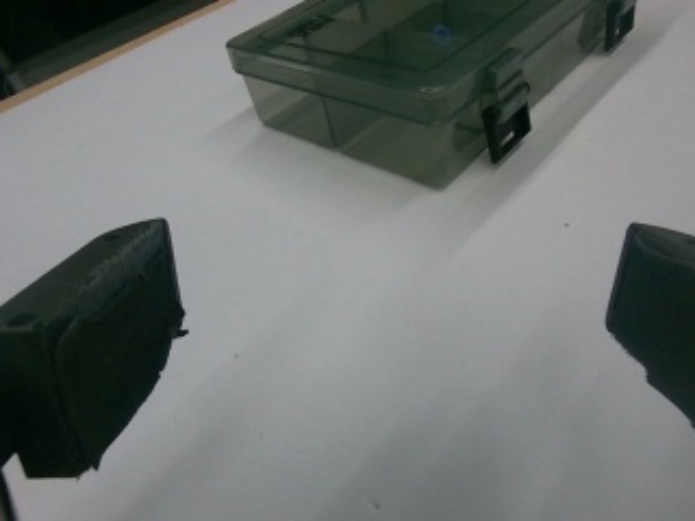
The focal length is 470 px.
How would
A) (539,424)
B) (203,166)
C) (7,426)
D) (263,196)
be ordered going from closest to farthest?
(7,426) → (539,424) → (263,196) → (203,166)

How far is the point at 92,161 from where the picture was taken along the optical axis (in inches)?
11.03

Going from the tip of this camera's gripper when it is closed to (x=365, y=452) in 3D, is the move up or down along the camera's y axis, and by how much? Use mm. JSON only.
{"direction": "down", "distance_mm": 50}

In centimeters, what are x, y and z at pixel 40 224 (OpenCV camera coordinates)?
(-15.5, -1.8, 24.2)

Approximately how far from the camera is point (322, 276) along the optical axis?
17.8 cm

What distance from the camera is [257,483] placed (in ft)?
0.418

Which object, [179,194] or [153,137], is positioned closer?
[179,194]

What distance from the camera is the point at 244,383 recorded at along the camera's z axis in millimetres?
151

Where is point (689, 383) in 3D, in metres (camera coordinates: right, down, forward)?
(0.055, 0.020, 0.074)

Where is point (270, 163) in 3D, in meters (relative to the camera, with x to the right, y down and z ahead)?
(-0.039, -0.049, 0.241)

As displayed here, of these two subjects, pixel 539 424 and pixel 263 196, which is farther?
pixel 263 196

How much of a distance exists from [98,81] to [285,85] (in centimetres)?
23.2

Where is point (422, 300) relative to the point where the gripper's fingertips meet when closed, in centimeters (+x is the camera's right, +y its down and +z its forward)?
(1.3, 1.2, 4.9)

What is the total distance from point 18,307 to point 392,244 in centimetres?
13.4

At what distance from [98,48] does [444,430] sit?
1839 millimetres

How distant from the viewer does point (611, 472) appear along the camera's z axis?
0.113 m

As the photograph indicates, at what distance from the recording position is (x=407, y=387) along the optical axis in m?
0.139

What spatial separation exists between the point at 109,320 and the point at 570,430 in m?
0.112

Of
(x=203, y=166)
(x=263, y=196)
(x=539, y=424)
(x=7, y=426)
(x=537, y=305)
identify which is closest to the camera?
(x=7, y=426)

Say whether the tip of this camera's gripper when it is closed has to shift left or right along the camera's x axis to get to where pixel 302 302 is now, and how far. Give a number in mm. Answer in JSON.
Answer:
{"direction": "left", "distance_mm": 29}

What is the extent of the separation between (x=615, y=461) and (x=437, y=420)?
45 mm

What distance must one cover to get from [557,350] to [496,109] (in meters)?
0.098

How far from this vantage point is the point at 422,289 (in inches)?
6.47

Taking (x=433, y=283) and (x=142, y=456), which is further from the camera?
(x=433, y=283)

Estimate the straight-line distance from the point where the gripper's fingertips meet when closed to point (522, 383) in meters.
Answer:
0.054

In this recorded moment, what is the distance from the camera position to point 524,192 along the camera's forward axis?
0.622 feet

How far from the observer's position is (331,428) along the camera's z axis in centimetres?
13.5
